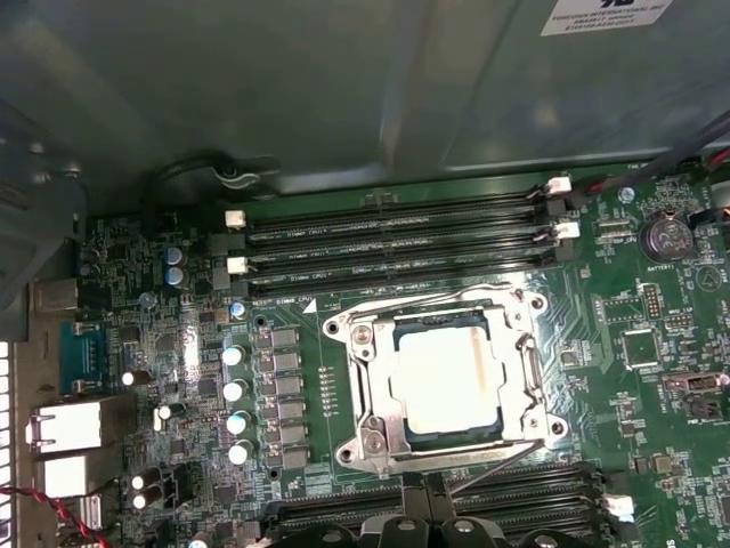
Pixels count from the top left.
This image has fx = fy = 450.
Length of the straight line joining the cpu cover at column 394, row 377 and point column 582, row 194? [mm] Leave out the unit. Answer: 113
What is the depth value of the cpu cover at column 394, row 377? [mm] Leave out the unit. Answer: 195
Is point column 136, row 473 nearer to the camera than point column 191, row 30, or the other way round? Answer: point column 191, row 30
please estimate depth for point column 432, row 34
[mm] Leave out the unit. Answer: 114
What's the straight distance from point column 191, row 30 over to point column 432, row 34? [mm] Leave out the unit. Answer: 59
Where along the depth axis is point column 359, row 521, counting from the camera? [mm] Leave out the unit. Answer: 189
